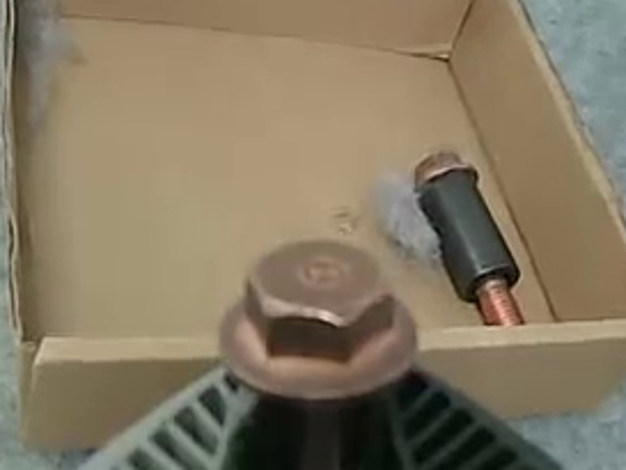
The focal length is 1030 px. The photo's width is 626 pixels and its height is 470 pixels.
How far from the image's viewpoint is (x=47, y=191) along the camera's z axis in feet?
0.99

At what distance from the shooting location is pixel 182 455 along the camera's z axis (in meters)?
0.11

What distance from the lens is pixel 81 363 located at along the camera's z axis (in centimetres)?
22.1

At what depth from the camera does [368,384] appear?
11.1 centimetres

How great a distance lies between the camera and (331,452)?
0.379 ft

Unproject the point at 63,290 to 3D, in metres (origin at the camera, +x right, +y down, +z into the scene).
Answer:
(-0.066, 0.015, 0.282)

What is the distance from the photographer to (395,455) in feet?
0.35

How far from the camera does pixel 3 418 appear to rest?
0.24 m

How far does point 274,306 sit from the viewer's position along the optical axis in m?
0.11

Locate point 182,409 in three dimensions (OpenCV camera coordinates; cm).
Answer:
(-1.4, 1.9, 11.4)

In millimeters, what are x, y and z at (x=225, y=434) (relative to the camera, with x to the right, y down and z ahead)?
(-9, 21, 108)

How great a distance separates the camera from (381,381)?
11.1cm
